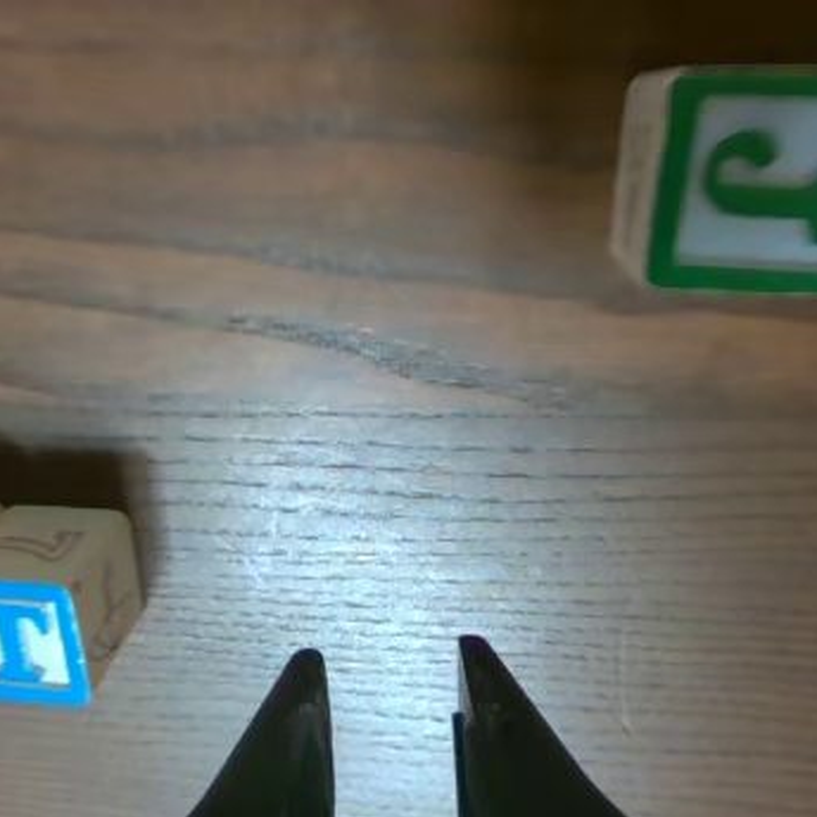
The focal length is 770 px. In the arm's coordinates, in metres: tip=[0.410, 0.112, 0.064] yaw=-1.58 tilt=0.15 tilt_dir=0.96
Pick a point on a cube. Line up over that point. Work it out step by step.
Cube: pixel (758, 143)
Spot straight below the gripper: (411, 470)
Gap right in the image ≈ 0.048 m
Gap up in the image ≈ 0.065 m
Image right, in the arm's axes = (cos(yaw), sin(yaw)) = (cos(-1.58), sin(-1.58)) = (-0.009, -1.000)
Image up, in the arm's axes = (-sin(yaw), cos(yaw)) = (1.000, -0.009)
Move = gap right × image right + gap up × image up = 0.048 × (-0.009, -1.000) + 0.065 × (1.000, -0.009) = (0.065, -0.049) m
Target = tip + move = (0.410, 0.112) + (0.065, -0.049) = (0.475, 0.063) m
Distance to move = √(0.065² + (-0.049)²) = 0.081 m
Lined up to begin with (within 0.02 m)? 0.081 ≥ 0.02, so no
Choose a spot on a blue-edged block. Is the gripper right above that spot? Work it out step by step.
Blue-edged block: pixel (8, 618)
Spot straight below the gripper: (411, 470)
Gap right in the image ≈ -0.079 m
Gap up in the image ≈ -0.025 m
Image right, in the arm's axes = (cos(yaw), sin(yaw)) = (cos(-1.58), sin(-1.58)) = (-0.009, -1.000)
Image up, in the arm's axes = (-sin(yaw), cos(yaw)) = (1.000, -0.009)
Move = gap right × image right + gap up × image up = -0.079 × (-0.009, -1.000) + (-0.025) × (1.000, -0.009) = (-0.024, 0.079) m
Target = tip + move = (0.410, 0.112) + (-0.024, 0.079) = (0.386, 0.191) m
Distance to move = √((-0.024)² + 0.079²) = 0.083 m
Lined up (within 0.02 m)? 0.083 ≥ 0.02, so no
